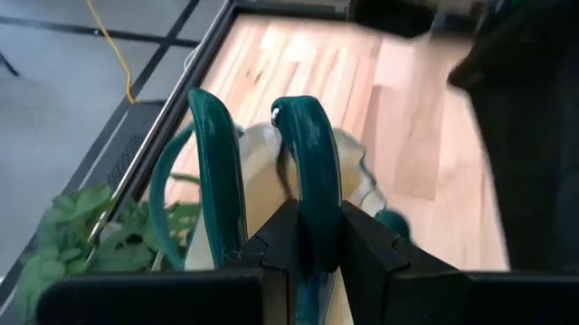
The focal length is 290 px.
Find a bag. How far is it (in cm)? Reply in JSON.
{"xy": [328, 174], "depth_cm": 8.9}
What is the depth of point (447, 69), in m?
0.403
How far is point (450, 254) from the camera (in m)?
0.295
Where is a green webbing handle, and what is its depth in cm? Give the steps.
Pixel: (300, 120)
Opposite edges: (294, 97), (339, 259)
Size in the image = sqrt((339 - 294)**2 + (259 - 97)**2) = 168 px
Real size ~ 5.3 cm
Depth = focal length * real size / size in the image = 290 * 5.3 / 168 = 9.1 cm
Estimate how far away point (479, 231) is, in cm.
30.2
